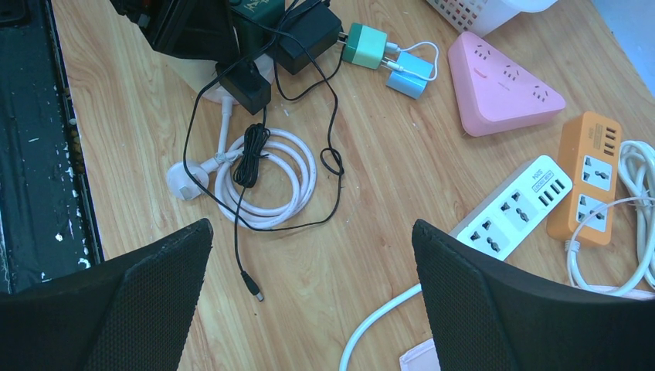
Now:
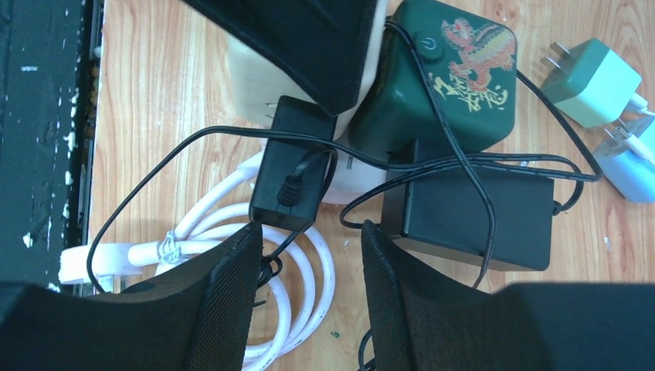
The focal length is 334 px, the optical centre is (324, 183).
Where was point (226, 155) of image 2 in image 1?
[169, 149]
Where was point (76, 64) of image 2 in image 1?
[61, 129]
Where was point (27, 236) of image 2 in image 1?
[57, 234]
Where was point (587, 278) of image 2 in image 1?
[412, 149]
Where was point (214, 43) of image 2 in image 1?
[143, 92]
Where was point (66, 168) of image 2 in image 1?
[72, 188]
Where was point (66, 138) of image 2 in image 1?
[67, 171]
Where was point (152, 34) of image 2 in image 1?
[104, 99]
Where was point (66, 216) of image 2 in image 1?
[79, 216]
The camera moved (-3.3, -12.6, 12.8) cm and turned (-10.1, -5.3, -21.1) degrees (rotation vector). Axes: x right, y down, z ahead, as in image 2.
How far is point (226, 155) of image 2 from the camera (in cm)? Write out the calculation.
Match in image 1: (169, 149)
Lens distortion: small
Corrected for the turn = (169, 149) rotated by (10.1, 5.3, 21.1) degrees = (231, 42)
Shift in y = 42 - 155 = -113 px
Pixels from centre = 42 - 183 = -141 px
Depth = (focal length · move down - pixels from centre · move ahead) / shift = (334 · (-12.6) - (-141) · 12.8) / (-113) = (-4208.4 - (-1804.8)) / (-113) = -2403.6 / (-113) = 21.3 cm
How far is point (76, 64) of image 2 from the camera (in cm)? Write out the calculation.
Match in image 1: (61, 129)
Lens distortion: small
Corrected for the turn = (61, 129) rotated by (10.1, 5.3, 21.1) degrees = (138, -15)
Shift in y = -15 - 64 = -79 px
Pixels from centre = -15 - 183 = -198 px
Depth = (focal length · move down - pixels from centre · move ahead) / shift = (334 · (-12.6) - (-198) · 12.8) / (-79) = (-4208.4 - (-2534.4)) / (-79) = -1674 / (-79) = 21.2 cm
